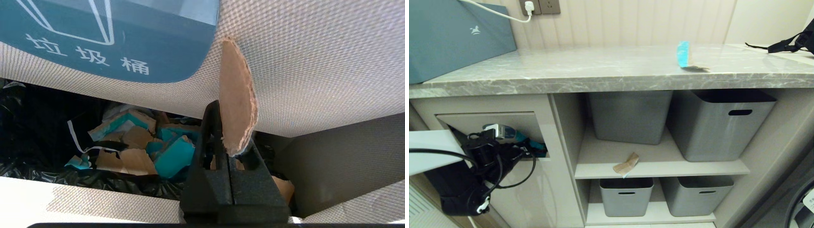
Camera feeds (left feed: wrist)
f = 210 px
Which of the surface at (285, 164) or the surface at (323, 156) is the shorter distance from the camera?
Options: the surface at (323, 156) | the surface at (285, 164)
the surface at (323, 156)
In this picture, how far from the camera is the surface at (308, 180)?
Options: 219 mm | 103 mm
219 mm
